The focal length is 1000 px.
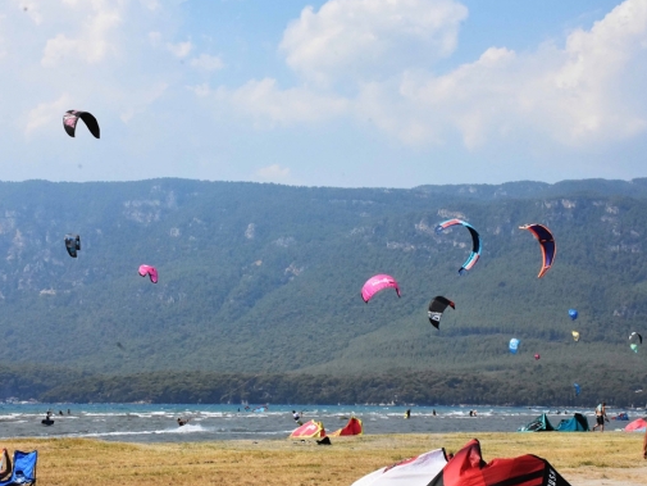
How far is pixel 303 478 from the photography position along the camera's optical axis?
2677cm

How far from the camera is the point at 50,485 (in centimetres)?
2553

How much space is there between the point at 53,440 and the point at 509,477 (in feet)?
113

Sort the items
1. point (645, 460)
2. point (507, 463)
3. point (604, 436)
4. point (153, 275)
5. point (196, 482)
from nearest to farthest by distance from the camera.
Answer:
point (507, 463), point (196, 482), point (645, 460), point (604, 436), point (153, 275)

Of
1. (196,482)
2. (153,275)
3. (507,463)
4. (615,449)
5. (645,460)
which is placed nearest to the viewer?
(507,463)

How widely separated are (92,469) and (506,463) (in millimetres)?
17030

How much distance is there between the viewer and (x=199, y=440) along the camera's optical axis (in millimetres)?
60342

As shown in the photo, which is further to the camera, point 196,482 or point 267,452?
point 267,452

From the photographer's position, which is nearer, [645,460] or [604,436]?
[645,460]

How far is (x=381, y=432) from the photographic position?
7243cm

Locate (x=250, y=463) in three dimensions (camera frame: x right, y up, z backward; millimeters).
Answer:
(-2493, -7525, -33895)

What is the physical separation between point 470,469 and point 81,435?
57641mm

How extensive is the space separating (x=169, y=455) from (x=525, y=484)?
2337 centimetres

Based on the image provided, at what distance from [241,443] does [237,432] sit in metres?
20.9

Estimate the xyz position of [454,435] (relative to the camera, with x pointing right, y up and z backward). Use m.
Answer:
(8.17, -12.02, -62.47)

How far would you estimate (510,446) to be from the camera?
44.7 m

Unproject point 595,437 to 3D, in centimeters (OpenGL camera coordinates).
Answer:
(1456, -1045, -5378)

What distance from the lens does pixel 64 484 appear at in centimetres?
2588

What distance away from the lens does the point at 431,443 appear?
5116cm

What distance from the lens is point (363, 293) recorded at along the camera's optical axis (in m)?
48.8

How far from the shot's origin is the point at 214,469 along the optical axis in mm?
30407

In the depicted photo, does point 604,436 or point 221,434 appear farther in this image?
point 221,434

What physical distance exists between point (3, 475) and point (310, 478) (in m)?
8.63
